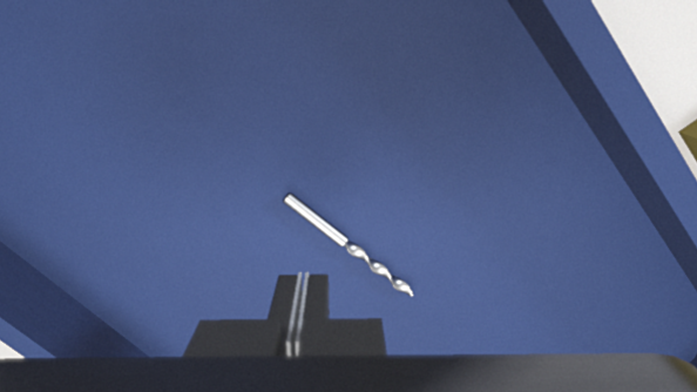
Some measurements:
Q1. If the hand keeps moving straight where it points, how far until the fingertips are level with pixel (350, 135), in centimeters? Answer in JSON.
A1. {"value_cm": 3.2}

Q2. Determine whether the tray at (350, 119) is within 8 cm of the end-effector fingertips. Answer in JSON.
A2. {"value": true}

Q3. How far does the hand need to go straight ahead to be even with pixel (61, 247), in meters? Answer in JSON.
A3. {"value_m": 0.035}

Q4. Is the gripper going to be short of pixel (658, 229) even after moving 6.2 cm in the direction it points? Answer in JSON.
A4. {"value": false}

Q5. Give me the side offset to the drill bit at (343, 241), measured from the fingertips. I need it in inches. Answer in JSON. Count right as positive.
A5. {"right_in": 0.4}

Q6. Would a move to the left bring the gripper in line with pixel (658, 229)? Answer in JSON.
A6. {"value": false}

